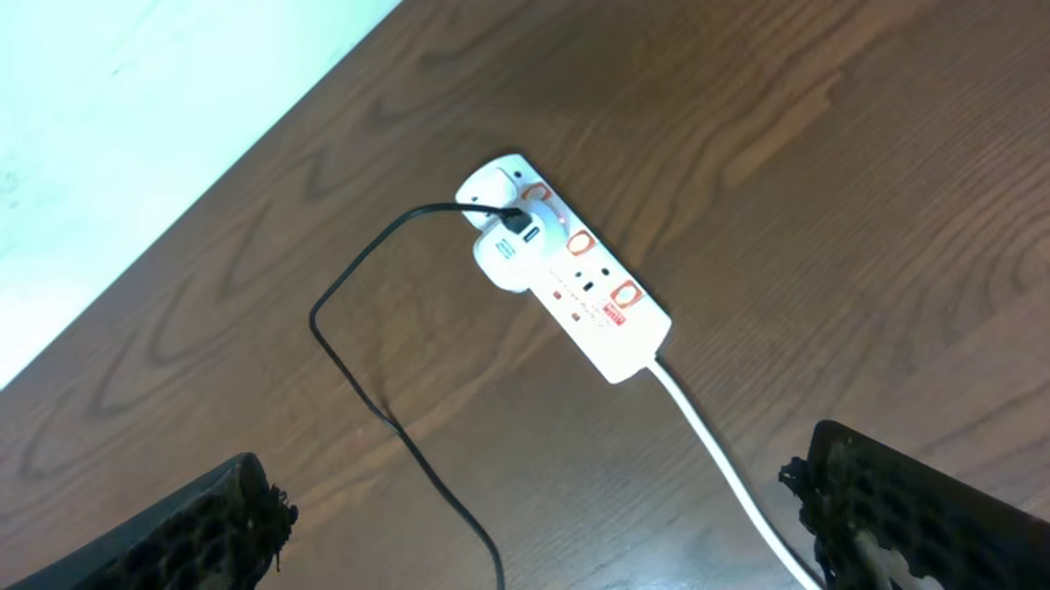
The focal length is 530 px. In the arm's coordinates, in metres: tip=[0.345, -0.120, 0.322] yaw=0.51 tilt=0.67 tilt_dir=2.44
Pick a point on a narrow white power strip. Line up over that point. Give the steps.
Narrow white power strip: pixel (542, 254)
Where the gripper would land: (637, 417)
Error right in the picture ≈ -0.062 m
Error up in the picture ≈ 0.118 m
Picture right, in the arm's axes = (cos(yaw), sin(yaw)) = (cos(0.51), sin(0.51)) = (0.873, 0.488)
Picture up, in the arm's axes = (-sin(yaw), cos(yaw)) = (-0.488, 0.873)
Move = error right × picture right + error up × picture up = -0.062 × (0.873, 0.488) + 0.118 × (-0.488, 0.873) = (-0.112, 0.073) m
New position = tip + move = (0.345, -0.120) + (-0.112, 0.073) = (0.233, -0.047) m
Length of the move = √((-0.112)² + 0.073²) = 0.134 m
Already lined up (within 0.02 m)? 0.134 ≥ 0.02, so no
